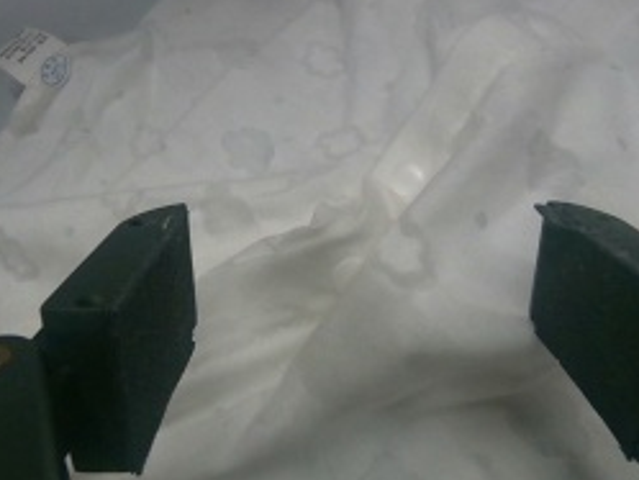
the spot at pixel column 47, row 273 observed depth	168 millimeters.
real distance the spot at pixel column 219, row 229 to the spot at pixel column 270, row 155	31 millimeters.
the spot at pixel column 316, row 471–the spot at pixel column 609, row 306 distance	79 millimeters.
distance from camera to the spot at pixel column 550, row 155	129 millimeters.
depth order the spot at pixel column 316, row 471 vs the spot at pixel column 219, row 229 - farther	The spot at pixel column 219, row 229.
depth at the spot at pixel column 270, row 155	171 millimeters.
